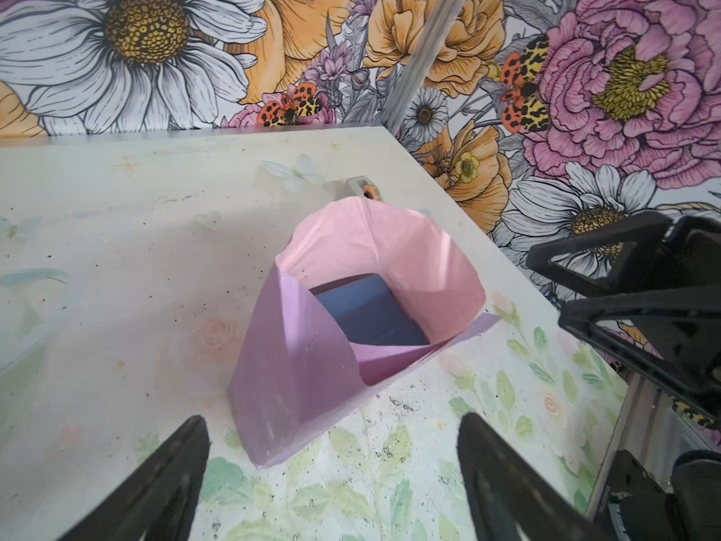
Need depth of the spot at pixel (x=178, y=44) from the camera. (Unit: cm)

40.5 cm.

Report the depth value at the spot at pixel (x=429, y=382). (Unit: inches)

16.0 in.

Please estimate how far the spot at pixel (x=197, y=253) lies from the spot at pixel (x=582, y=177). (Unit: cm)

67.2 cm.

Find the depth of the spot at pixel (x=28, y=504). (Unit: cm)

20.3 cm.

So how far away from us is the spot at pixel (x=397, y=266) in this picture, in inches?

10.5 in.

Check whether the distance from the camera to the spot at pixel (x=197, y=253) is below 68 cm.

Yes.

